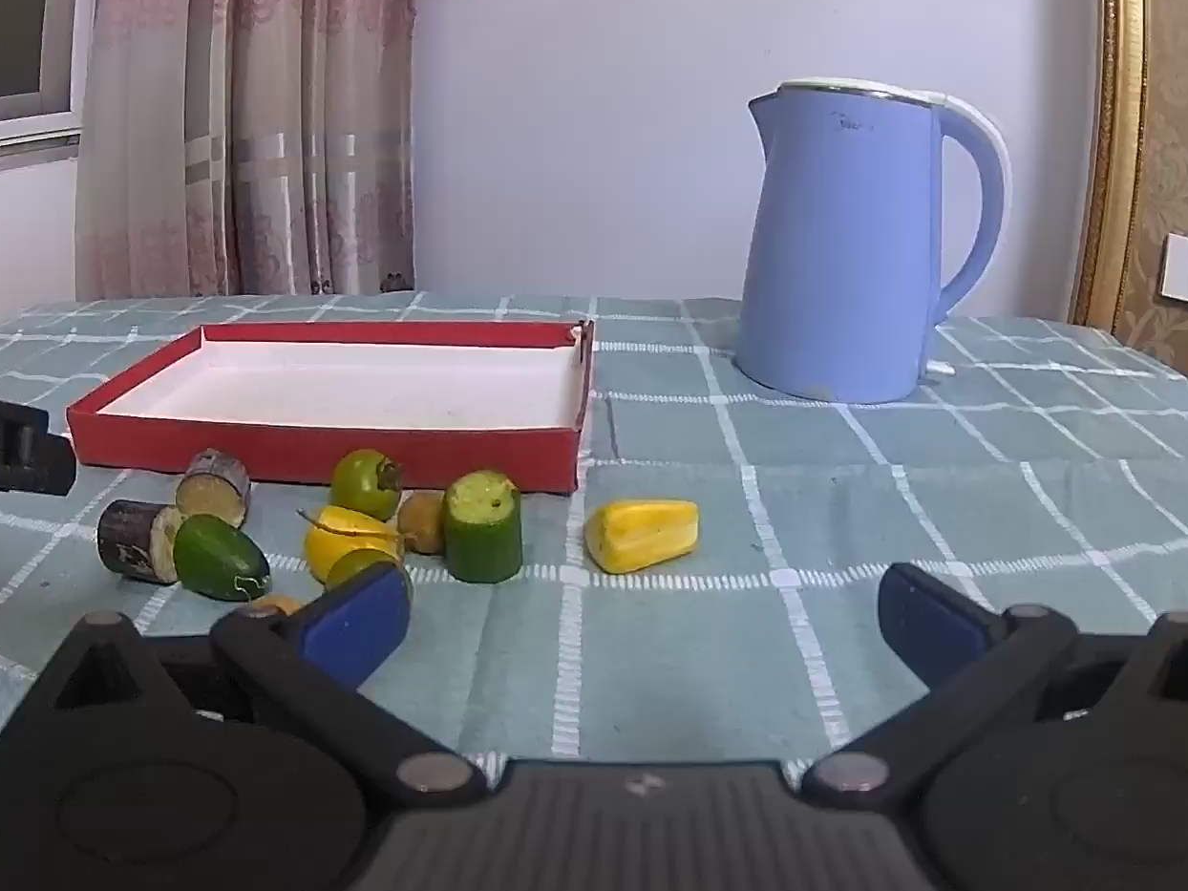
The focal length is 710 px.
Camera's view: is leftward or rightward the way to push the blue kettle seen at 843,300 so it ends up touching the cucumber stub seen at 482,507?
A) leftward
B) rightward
A) leftward
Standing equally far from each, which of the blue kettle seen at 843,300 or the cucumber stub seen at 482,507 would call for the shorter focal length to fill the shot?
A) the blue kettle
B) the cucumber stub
A) the blue kettle
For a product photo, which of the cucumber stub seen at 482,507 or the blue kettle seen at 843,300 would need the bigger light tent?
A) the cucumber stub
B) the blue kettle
B) the blue kettle
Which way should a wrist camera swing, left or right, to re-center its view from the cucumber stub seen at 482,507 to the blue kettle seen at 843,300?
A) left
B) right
B) right
